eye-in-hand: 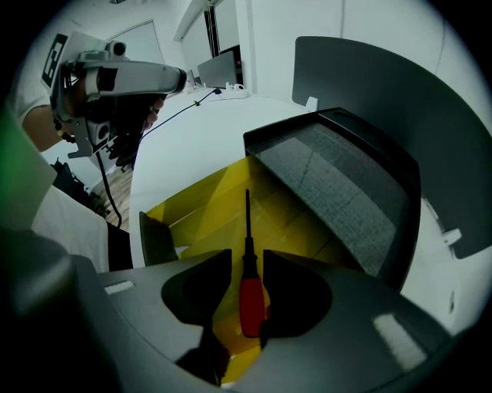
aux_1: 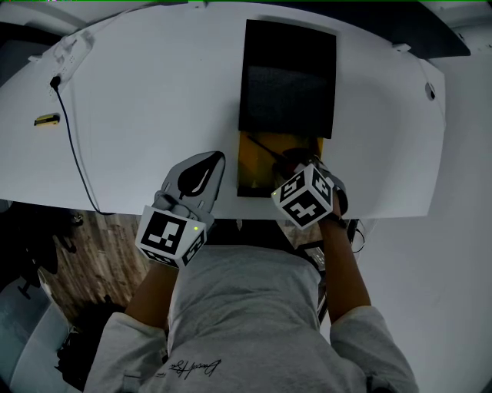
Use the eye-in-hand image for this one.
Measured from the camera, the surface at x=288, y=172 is 112 mm away.
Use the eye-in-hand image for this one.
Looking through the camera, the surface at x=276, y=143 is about 138 mm away.
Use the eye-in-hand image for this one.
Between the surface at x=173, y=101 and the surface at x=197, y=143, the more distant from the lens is the surface at x=173, y=101.
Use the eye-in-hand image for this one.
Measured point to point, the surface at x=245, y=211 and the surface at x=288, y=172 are 76 mm apart.
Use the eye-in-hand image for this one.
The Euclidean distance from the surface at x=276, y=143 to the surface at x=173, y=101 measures 1144 mm.
